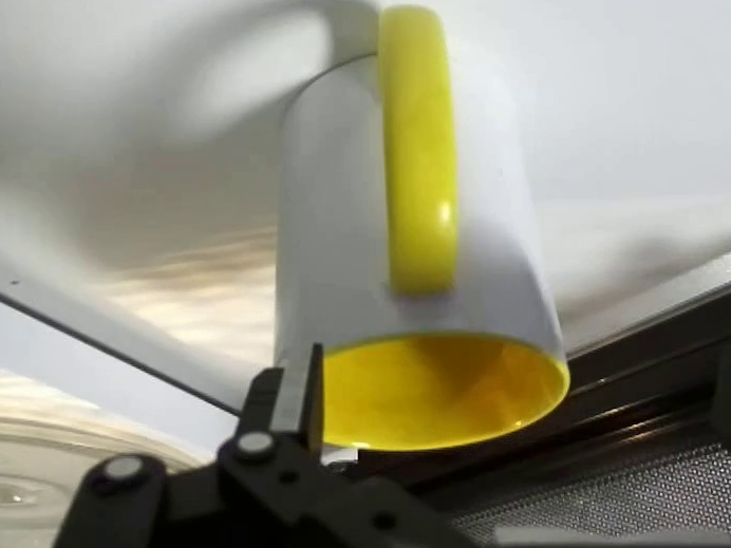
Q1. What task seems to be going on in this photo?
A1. The robot seems to be moving a mug into or out of a microwave.

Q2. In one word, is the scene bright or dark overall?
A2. Bright

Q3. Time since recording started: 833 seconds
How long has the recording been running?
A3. 833 seconds

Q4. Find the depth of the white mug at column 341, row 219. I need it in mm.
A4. 189 mm

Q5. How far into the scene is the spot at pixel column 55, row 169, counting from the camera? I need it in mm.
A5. 255 mm

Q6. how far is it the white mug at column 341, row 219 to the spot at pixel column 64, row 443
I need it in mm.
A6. 236 mm

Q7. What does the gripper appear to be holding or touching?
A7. It appears to be gripping the rim of a white mug with a yellow inside.

